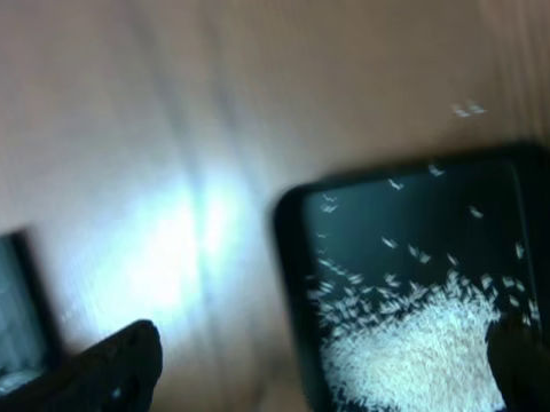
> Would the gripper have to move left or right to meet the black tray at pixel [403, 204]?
right
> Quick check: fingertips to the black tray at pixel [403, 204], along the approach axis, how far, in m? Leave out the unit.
0.176
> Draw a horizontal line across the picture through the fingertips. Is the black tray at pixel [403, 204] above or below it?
above
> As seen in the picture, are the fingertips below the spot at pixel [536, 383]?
no
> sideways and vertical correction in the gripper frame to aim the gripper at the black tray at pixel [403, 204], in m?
right by 0.061; down by 0.046
